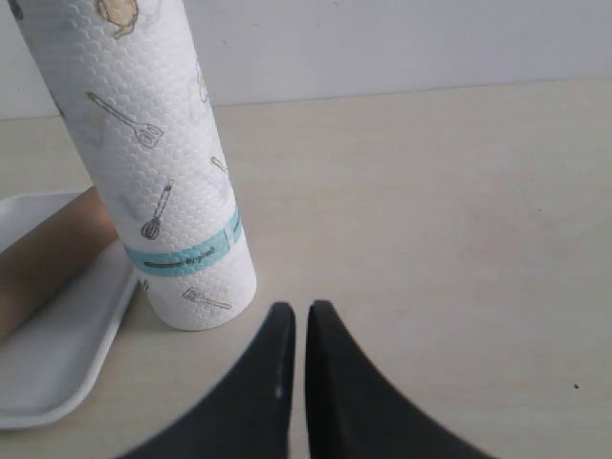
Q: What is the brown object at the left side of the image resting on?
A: The brown object is resting in a light-coloured tray.
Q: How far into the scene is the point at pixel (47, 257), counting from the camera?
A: 37.4 centimetres
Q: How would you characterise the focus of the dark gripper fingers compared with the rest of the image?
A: Blurred and out of focus
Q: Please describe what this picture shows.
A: A roll of patterned paper towel stands on a pale wooden surface beside a light tray holding a brown object, with dark gripper fingers at the bottom edge.
